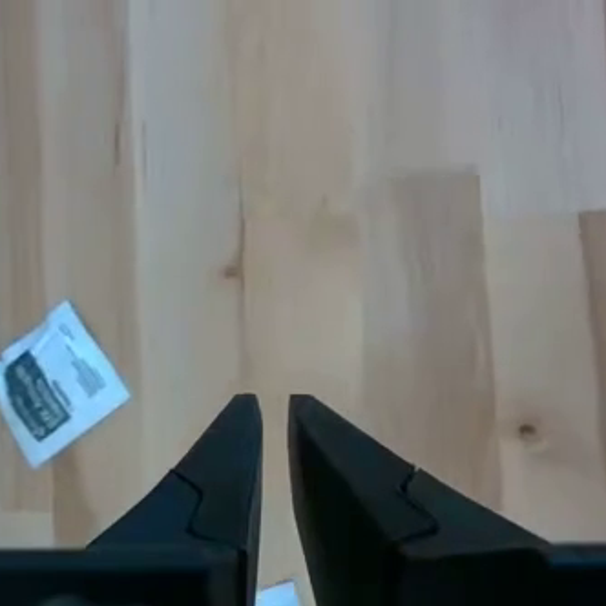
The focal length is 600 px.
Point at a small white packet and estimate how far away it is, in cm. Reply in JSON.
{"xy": [55, 380], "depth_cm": 25.1}
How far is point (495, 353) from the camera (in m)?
0.206
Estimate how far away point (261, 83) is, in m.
0.234
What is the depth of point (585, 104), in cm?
20.1
